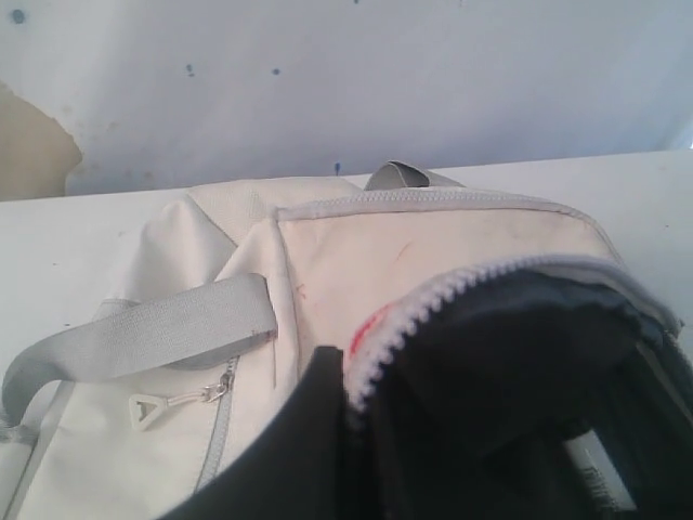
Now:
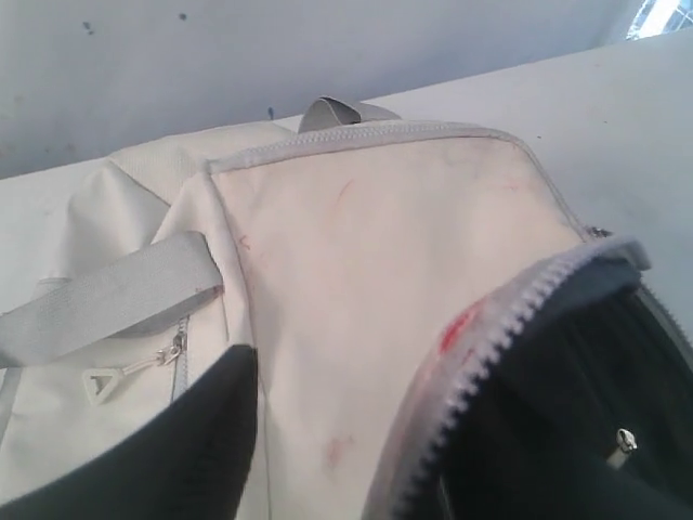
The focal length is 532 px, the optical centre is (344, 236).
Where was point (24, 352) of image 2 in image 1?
[80, 368]
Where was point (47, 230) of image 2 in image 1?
[115, 250]
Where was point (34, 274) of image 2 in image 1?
[97, 291]
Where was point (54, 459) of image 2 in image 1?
[90, 480]
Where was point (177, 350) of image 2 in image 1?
[223, 389]
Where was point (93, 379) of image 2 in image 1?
[139, 405]
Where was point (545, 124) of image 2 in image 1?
[610, 214]
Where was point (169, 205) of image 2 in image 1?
[236, 245]
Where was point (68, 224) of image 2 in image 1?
[140, 250]
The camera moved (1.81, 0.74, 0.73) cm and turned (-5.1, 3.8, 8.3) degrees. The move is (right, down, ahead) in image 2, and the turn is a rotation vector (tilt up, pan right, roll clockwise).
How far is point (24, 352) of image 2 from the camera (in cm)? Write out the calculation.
In image 1: (80, 368)
Lens distortion: small
Without the rotation = (80, 368) rotated by (5.1, -3.8, -8.3) degrees = (60, 362)
Disparity in x = 60 - 24 = 36 px
Pixels from centre = 60 - 344 = -284 px
Depth = (focal length * move right - pixels from centre * move ahead) / disparity = (532 * 1.81 - (-284) * 0.73) / 36 = (962.92 - (-207.32)) / 36 = 1170.24 / 36 = 32.5 cm
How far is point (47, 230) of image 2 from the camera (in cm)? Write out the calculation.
In image 1: (115, 250)
Lens distortion: small
Without the rotation = (115, 250) rotated by (5.1, -3.8, -8.3) degrees = (73, 239)
Disparity in x = 73 - 47 = 26 px
Pixels from centre = 73 - 344 = -271 px
Depth = (focal length * move right - pixels from centre * move ahead) / disparity = (532 * 1.81 - (-271) * 0.73) / 26 = (962.92 - (-197.83)) / 26 = 1160.75 / 26 = 44.6 cm
